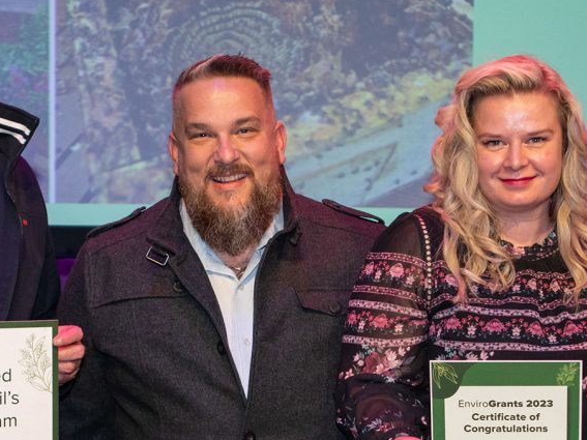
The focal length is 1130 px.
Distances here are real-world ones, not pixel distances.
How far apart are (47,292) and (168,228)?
0.35m

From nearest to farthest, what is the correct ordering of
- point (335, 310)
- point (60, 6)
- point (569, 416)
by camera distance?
point (569, 416), point (335, 310), point (60, 6)

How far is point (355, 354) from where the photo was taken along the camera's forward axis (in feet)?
7.55

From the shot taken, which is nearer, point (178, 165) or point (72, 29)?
point (178, 165)

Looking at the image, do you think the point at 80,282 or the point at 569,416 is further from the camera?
the point at 80,282

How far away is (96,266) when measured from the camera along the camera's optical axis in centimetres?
260

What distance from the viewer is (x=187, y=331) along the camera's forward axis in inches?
98.4

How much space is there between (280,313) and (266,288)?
0.23 feet

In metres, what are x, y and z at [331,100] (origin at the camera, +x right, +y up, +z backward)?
(0.14, 0.44, -4.21)

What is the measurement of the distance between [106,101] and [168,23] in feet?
1.21

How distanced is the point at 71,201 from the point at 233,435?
6.35 ft

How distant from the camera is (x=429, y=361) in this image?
91.0 inches

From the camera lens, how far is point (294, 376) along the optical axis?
2479 mm

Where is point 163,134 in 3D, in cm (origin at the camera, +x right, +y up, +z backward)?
(-49, 32, -421)

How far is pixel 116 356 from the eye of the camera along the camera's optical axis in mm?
2535

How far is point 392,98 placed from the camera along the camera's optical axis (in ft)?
13.9

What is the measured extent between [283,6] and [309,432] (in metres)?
2.13

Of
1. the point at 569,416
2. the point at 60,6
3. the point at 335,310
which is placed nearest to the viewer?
the point at 569,416

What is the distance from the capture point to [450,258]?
7.59 ft

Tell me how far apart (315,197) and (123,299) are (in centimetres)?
178

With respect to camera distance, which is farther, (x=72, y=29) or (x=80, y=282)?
(x=72, y=29)

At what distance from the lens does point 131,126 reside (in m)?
4.19

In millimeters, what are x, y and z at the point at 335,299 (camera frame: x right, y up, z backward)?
(96, -181, -2544)
